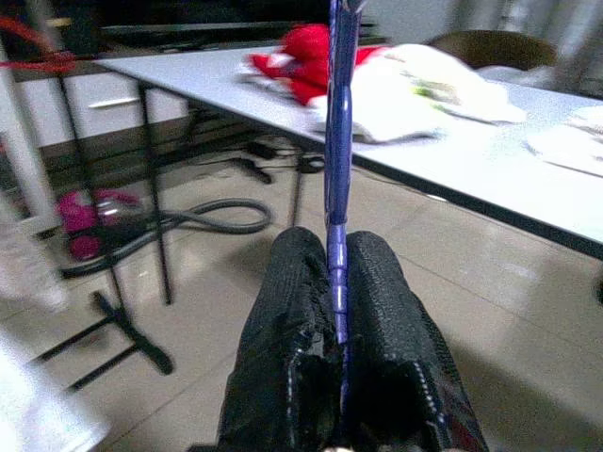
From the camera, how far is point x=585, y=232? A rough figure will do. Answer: approx. 14 inches
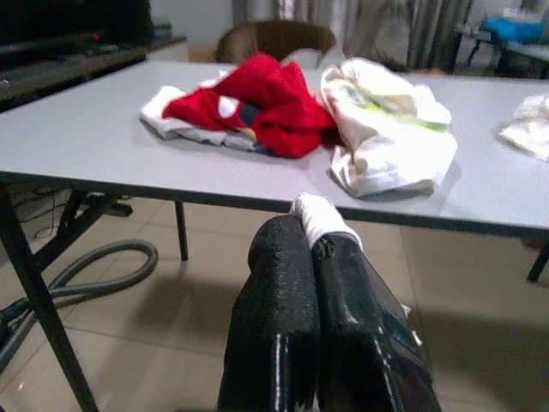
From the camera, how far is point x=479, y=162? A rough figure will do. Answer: approx. 18 inches
